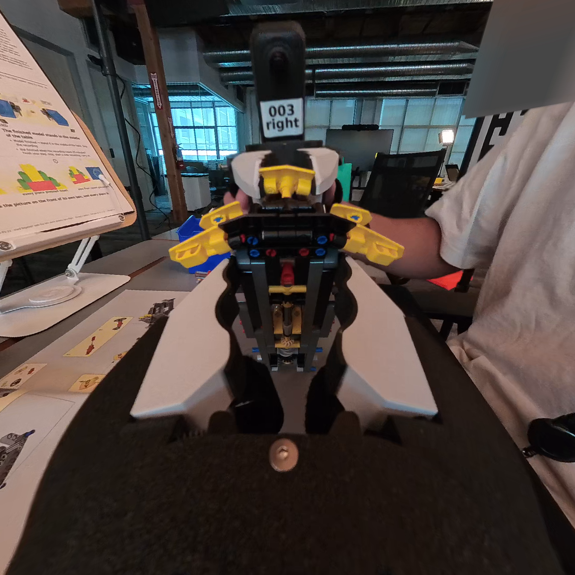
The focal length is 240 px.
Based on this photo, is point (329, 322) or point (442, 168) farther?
point (442, 168)

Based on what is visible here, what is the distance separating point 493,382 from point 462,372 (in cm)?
4.1

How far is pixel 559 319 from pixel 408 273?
0.632ft

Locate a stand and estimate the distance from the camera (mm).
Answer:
(46,155), 391 mm

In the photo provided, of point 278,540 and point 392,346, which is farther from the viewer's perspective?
point 392,346

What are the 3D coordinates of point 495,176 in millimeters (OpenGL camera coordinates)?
(268, 143, -310)

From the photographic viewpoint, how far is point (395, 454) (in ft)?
0.16

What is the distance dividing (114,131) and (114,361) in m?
5.94

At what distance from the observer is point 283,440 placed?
0.05 m

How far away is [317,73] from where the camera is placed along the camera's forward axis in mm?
4975

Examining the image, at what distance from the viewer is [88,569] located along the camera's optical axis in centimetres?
3.7

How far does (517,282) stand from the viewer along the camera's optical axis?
10.54 inches

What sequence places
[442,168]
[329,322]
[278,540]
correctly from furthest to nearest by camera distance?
[442,168]
[329,322]
[278,540]

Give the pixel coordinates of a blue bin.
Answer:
(193,233)

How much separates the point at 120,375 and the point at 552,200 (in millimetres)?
374

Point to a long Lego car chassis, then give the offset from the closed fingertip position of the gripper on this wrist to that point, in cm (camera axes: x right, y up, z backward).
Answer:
[286,314], offset (-0.1, -3.2, -0.3)

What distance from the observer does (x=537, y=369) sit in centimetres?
23.8

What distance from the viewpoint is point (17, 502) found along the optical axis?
0.567ft

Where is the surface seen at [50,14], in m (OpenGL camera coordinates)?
(-3.226, 3.710, -3.279)

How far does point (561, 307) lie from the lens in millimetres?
228
